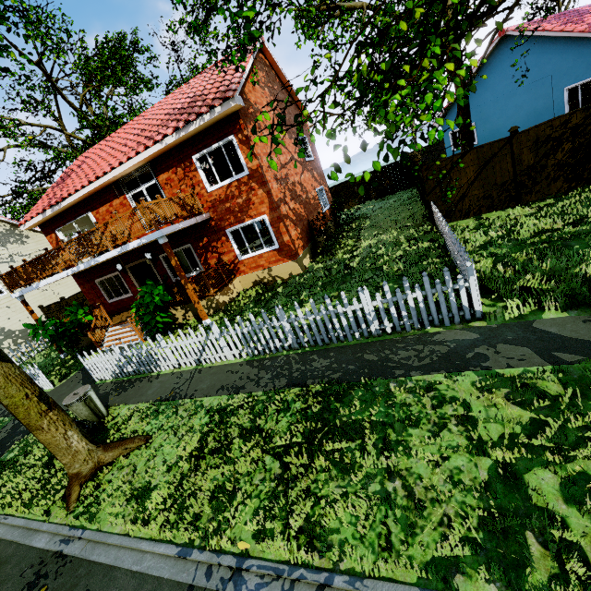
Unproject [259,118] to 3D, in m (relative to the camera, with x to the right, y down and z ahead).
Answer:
(-0.49, -2.36, 3.94)

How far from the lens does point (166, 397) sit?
7.52 m

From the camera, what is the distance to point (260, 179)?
11.1 metres

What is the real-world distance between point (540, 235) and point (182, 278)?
10.9 meters

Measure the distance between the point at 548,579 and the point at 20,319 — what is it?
27858 mm

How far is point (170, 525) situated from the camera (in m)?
4.28

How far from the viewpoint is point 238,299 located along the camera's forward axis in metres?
12.4

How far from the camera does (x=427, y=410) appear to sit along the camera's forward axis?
4.32 meters

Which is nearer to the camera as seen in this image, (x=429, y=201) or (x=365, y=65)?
(x=365, y=65)

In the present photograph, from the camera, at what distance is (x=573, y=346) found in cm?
443

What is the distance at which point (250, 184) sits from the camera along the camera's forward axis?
37.2 feet

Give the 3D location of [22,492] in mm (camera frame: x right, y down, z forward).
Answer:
(-5728, 4139, 6203)

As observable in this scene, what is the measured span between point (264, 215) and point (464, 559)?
10909mm

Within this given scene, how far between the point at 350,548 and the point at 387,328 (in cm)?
398

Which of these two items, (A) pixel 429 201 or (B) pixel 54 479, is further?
(A) pixel 429 201

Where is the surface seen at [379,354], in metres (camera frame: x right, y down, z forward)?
(1.68, 1.17, 5.88)

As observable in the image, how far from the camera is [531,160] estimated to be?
9969 millimetres

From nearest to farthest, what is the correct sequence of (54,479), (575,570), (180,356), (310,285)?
(575,570), (54,479), (180,356), (310,285)

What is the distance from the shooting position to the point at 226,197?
38.8ft

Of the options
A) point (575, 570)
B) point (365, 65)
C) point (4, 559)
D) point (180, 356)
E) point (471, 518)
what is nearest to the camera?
point (575, 570)

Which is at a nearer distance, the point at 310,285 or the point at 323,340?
the point at 323,340

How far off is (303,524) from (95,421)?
654 centimetres

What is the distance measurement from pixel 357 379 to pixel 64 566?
5.28m
